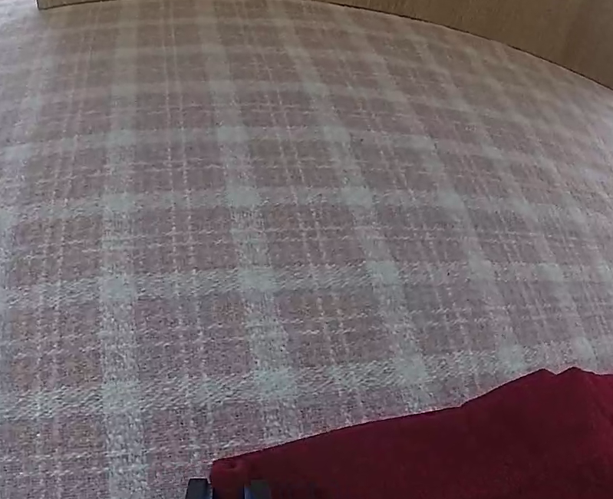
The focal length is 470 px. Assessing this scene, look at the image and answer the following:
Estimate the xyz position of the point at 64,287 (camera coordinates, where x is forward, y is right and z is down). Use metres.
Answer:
(0.147, -0.083, 0.010)

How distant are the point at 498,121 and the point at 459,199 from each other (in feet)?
0.321

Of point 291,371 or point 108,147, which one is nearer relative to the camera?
point 291,371

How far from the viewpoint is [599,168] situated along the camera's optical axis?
0.293 meters

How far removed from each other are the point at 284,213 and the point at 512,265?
106 mm

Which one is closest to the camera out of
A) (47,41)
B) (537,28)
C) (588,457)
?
(588,457)

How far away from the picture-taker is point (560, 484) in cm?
14.1

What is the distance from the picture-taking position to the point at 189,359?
142 millimetres

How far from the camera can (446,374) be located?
0.161 meters

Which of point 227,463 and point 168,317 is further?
point 168,317

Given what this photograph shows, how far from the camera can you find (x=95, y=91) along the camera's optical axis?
0.704 ft

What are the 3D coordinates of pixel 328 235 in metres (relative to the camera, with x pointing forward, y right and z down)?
(0.185, 0.009, -0.006)

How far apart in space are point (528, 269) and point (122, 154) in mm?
187

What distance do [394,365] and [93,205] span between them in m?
0.128

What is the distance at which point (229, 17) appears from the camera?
285mm

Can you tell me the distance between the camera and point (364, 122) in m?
0.238

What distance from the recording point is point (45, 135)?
0.191 meters
